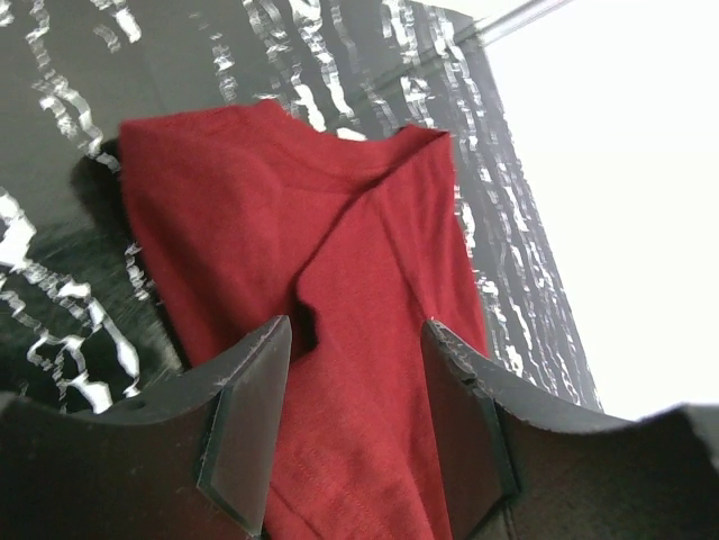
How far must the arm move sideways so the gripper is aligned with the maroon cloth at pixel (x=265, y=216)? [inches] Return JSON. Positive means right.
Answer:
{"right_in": -1.5}
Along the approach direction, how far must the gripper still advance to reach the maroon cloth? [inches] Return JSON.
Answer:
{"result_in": 2.0}
